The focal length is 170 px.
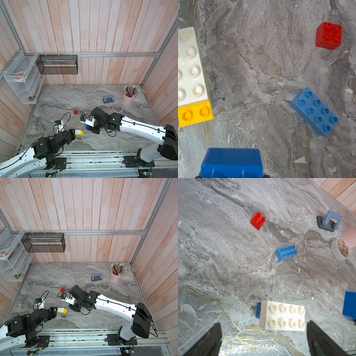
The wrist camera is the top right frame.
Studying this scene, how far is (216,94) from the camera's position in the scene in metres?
0.25

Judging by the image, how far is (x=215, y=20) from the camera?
272 millimetres

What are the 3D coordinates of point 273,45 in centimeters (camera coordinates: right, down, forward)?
(0.7, -6.8, 29.0)

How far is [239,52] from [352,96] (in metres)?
0.20

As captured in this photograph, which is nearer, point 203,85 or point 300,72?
point 203,85

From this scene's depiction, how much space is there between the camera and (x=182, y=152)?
22.6 centimetres

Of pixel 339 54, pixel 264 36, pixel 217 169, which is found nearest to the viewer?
pixel 217 169

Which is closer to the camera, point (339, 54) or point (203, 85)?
point (203, 85)

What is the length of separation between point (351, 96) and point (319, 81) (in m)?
0.06

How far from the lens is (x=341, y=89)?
0.31 metres

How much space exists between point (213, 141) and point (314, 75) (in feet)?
0.62

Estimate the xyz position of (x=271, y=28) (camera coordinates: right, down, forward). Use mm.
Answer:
(4, -95, 295)

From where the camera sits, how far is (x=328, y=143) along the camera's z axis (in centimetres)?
28.6

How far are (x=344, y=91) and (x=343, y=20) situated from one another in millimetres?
120

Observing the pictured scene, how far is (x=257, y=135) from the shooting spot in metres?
0.26

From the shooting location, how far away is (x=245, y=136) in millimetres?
254

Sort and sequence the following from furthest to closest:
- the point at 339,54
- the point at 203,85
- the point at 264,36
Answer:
the point at 339,54 → the point at 264,36 → the point at 203,85

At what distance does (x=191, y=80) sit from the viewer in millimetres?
136

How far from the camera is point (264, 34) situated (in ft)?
0.95

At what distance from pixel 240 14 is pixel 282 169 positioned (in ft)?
0.79

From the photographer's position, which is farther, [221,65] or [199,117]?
[221,65]

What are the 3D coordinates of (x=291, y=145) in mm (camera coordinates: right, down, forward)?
(33, 80, 270)

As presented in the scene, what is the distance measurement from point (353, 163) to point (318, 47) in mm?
179
